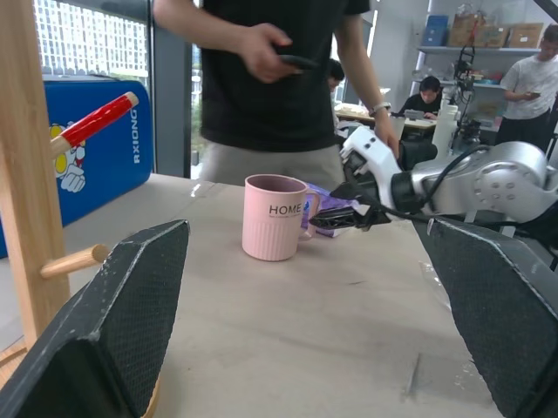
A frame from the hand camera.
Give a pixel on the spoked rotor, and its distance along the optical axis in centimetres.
No spoked rotor in view, so I can't say.
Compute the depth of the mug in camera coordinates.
40.4 cm or so.
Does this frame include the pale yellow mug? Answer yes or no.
no
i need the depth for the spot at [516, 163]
Depth: 30.5 cm.
